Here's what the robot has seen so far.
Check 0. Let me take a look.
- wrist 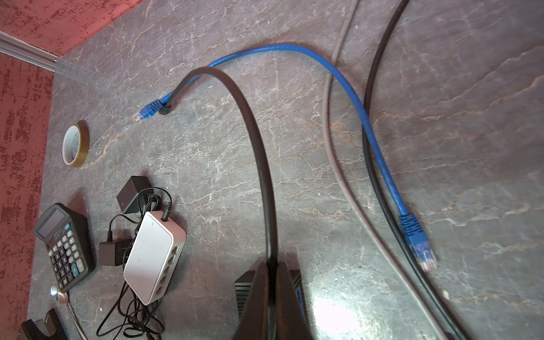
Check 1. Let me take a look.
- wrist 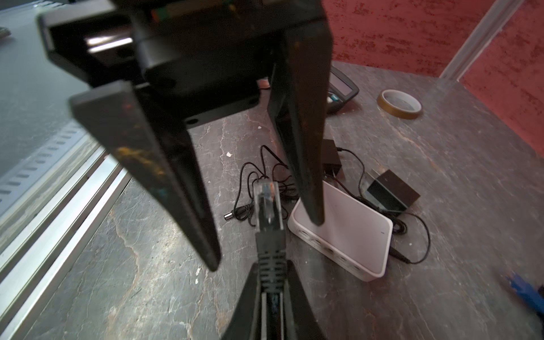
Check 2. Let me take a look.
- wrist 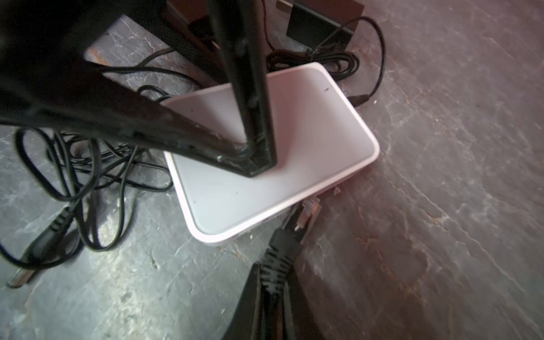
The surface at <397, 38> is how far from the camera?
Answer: about 18 cm
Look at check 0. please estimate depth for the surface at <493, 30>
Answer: about 15 cm
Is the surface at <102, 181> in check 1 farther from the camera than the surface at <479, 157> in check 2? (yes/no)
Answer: yes
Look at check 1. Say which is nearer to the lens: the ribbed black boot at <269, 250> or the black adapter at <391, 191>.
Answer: the ribbed black boot
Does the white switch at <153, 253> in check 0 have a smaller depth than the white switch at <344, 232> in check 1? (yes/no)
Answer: no
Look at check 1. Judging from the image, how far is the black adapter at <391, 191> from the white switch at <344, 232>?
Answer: about 10 cm
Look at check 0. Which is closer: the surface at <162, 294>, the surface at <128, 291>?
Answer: the surface at <162, 294>
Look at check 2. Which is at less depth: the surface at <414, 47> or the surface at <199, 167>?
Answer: the surface at <199, 167>
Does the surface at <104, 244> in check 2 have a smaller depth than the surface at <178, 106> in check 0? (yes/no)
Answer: yes
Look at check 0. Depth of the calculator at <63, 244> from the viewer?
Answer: about 38 cm
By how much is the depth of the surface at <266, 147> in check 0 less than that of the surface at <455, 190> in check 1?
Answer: 6 cm
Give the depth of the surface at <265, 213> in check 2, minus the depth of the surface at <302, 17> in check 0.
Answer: -14 cm
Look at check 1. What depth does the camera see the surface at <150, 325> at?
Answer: about 16 cm
